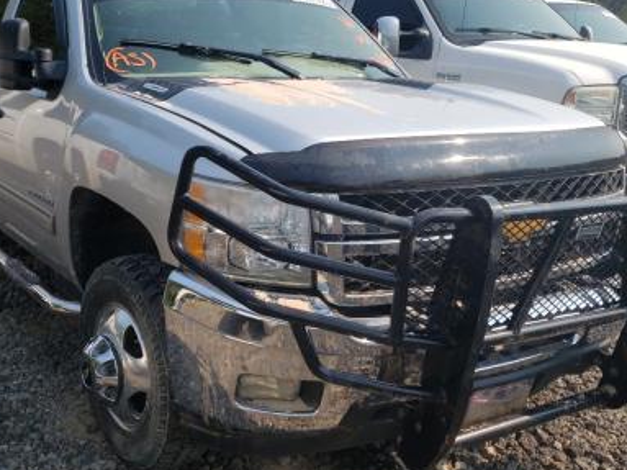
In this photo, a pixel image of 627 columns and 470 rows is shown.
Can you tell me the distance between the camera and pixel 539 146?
286cm

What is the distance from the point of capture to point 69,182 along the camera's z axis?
3.41 metres

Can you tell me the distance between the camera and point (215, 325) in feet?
8.32

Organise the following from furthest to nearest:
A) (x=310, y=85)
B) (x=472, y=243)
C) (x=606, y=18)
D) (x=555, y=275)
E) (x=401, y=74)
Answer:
1. (x=606, y=18)
2. (x=401, y=74)
3. (x=310, y=85)
4. (x=555, y=275)
5. (x=472, y=243)

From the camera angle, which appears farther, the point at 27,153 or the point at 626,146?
the point at 27,153

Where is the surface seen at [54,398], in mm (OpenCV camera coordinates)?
(-1152, 729, 3725)

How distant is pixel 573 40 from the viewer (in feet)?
25.8

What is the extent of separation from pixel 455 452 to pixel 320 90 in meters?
1.54

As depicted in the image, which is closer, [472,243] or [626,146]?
[472,243]

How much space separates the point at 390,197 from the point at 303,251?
313mm

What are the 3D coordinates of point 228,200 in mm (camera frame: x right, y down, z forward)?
(-260, -105, 2578)

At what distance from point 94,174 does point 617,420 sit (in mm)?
2480

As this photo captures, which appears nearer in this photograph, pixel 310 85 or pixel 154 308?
pixel 154 308

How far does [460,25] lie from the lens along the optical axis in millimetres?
7498

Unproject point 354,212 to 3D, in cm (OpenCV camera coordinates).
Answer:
(11, -6, 228)

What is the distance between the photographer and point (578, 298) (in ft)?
9.20

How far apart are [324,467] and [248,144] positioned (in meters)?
1.36

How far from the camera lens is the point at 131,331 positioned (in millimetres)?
3029

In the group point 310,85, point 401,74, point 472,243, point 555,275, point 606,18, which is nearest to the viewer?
point 472,243

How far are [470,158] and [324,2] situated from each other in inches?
86.5

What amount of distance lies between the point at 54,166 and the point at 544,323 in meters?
2.08

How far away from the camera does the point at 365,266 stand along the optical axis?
2.56 meters

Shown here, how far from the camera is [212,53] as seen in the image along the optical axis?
3.73 meters
